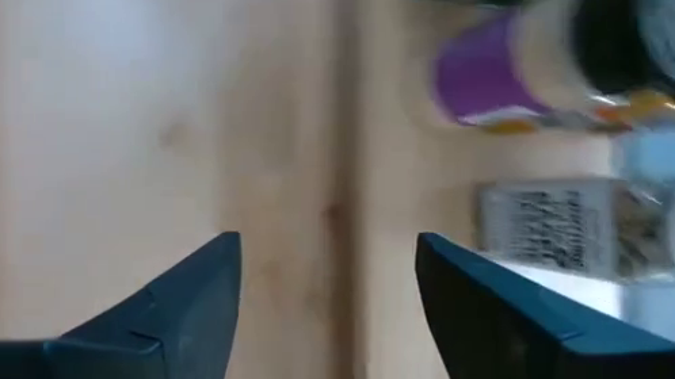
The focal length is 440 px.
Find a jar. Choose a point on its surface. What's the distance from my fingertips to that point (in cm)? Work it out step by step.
Where the fingertips would meet: at (332, 251), depth ≈ 10.9 cm
Jar: at (614, 229), depth ≈ 17.0 cm
Ahead = object depth - fingertip depth = 17.0 - 10.9 = 6.1 cm
Right of the fingertips ≈ 11.6 cm
Down from the fingertips ≈ 0.2 cm
Distance = √(ahead² + right² + down²) = √(6.1² + 11.6² + 0.2²) = 13.1 cm
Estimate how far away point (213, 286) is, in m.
0.079
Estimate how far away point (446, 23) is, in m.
0.237
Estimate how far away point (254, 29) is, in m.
0.246
